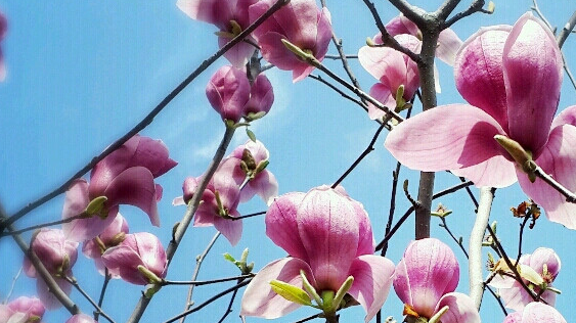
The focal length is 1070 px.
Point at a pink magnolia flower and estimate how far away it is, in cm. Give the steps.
Pixel: (503, 121)
Endpoints: (460, 49), (573, 228)
Size in the image = √((573 - 460)² + (228 - 49)²) = 212 px
Actual size ≈ 11.7 cm
Depth = focal length · actual size / size in the image = 1070 · 11.7 / 212 = 59.1 cm
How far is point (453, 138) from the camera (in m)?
0.584
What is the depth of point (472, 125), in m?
0.586
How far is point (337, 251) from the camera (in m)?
0.684
